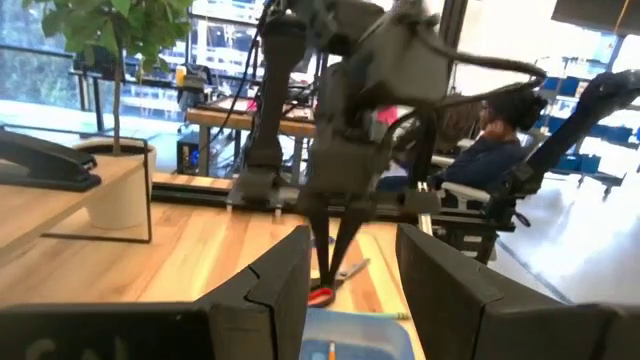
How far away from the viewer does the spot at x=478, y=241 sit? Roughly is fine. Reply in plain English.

Along the camera's viewing axis, the spot at x=478, y=241 is 0.8 m out.

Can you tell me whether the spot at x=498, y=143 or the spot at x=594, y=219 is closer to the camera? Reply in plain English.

Of the spot at x=498, y=143 and the spot at x=594, y=219, the lower depth value goes to the spot at x=498, y=143.

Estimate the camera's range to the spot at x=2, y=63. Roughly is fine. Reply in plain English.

The spot at x=2, y=63 has a depth from the camera of 3.6 m.

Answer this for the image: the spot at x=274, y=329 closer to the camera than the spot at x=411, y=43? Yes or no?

Yes.

